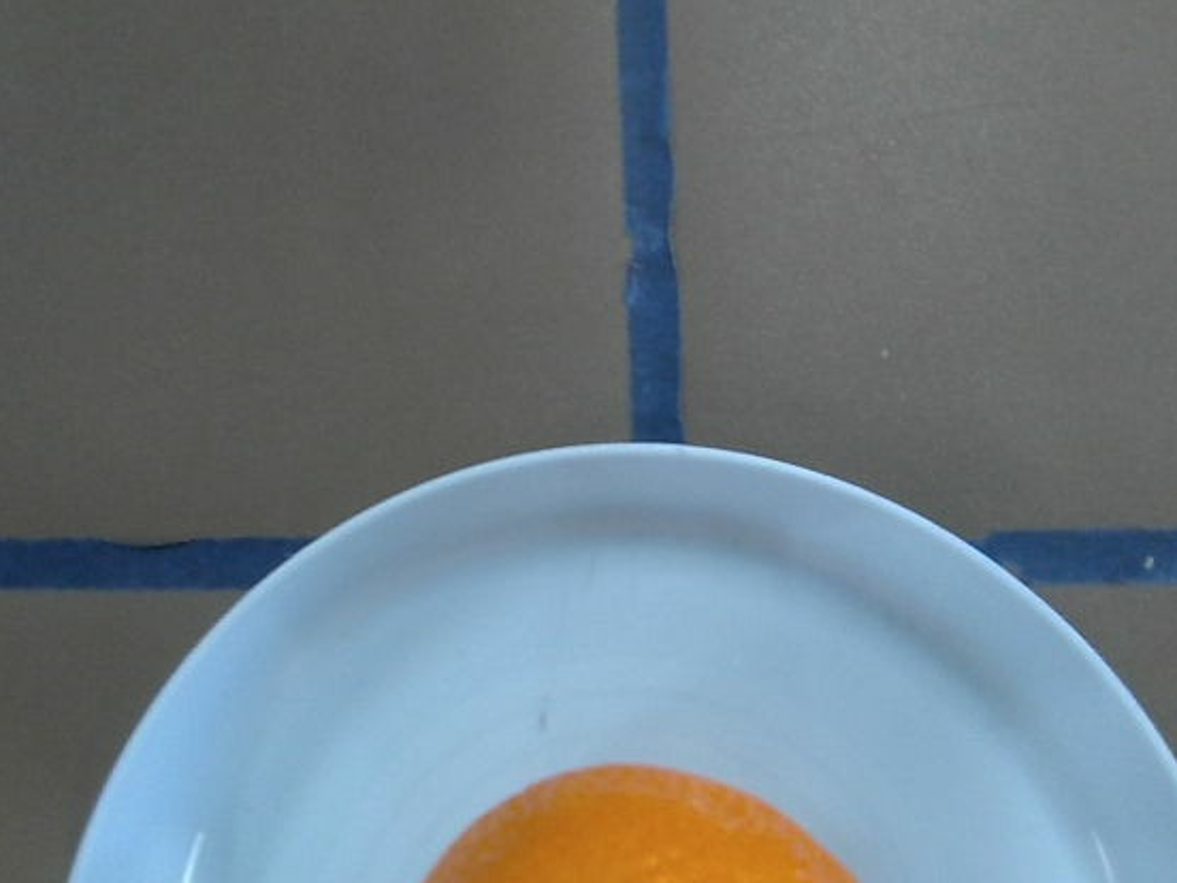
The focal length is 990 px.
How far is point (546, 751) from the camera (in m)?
0.178
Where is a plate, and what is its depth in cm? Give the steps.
Location: (745, 621)
Edges: (154, 705), (1135, 705)
Apparent span = 1135 − 154 = 981 px
True span ≈ 16.6 cm
Depth = focal length × true span ÷ apparent span = 990 × 16.6 ÷ 981 = 16.8 cm
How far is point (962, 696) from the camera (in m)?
0.172
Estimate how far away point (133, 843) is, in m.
0.169
